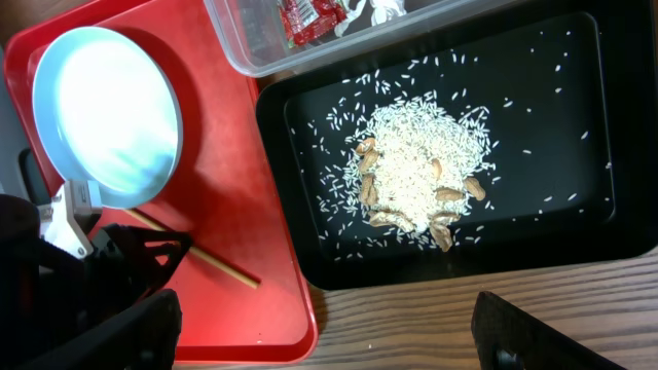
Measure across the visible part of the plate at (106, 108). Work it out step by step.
Actual size ≈ 17.8 cm
Opposite edges: (43, 54), (168, 178)
Apparent size = √((168 - 43)² + (178 - 54)²) = 176 px
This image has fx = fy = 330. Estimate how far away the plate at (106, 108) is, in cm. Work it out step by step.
Distance from the camera = focal length × actual size / apparent size = 330 × 17.8 / 176 = 33.4 cm
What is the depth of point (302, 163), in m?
0.317
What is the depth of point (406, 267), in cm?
30.5
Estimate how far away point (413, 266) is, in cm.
30.2
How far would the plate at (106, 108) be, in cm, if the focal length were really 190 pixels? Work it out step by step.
Distance from the camera = focal length × actual size / apparent size = 190 × 17.8 / 176 = 19.2 cm
